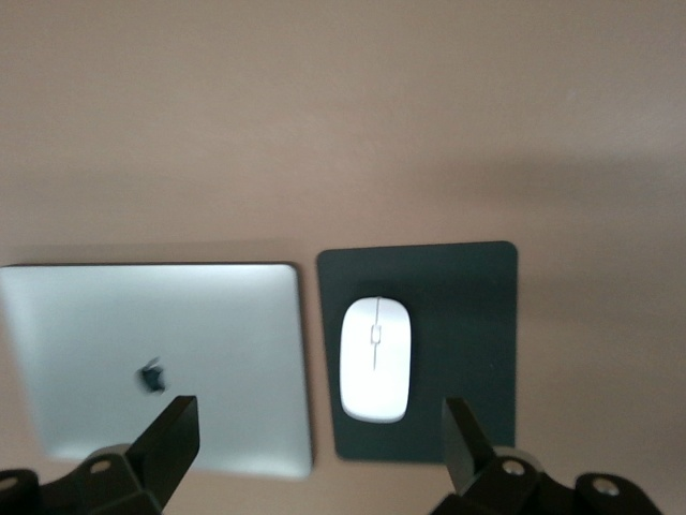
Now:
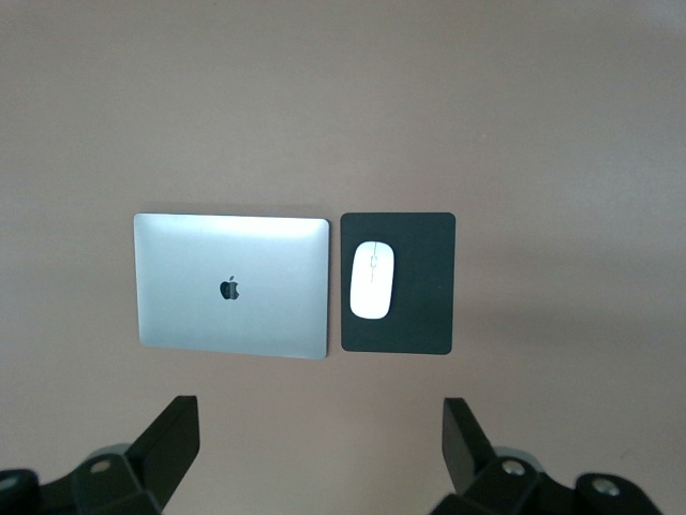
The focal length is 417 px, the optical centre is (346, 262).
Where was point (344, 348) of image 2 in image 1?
[340, 457]
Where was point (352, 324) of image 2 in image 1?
[349, 428]
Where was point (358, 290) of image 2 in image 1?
[353, 380]
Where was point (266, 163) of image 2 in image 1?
[182, 175]
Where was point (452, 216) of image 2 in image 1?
[511, 245]
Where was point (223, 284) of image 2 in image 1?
[143, 371]
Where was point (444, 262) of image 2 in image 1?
[498, 324]
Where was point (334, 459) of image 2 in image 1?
out of view
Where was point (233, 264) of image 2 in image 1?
[153, 341]
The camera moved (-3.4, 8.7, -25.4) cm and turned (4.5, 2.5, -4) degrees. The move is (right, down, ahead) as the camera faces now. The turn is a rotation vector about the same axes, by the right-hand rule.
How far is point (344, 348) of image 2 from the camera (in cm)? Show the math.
In image 1: (340, 457)
Lens distortion: small
Corrected for the turn = (340, 457) rotated by (-4.5, -2.5, 4) degrees = (306, 497)
Disparity in y = 497 - 348 = 149 px
Pixels from centre = 497 - 262 = 235 px
Depth = (focal length * move down - pixels from centre * move ahead) / disparity = (417 * 8.7 - 235 * (-25.4)) / 149 = (3627.9 - (-5969)) / 149 = 9596.9 / 149 = 64.4 cm
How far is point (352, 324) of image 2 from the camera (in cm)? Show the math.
In image 1: (349, 428)
Lens distortion: small
Corrected for the turn = (349, 428) rotated by (-4.5, -2.5, 4) degrees = (317, 467)
Disparity in y = 467 - 324 = 143 px
Pixels from centre = 467 - 262 = 205 px
Depth = (focal length * move down - pixels from centre * move ahead) / disparity = (417 * 8.7 - 205 * (-25.4)) / 143 = (3627.9 - (-5207)) / 143 = 8834.9 / 143 = 61.8 cm
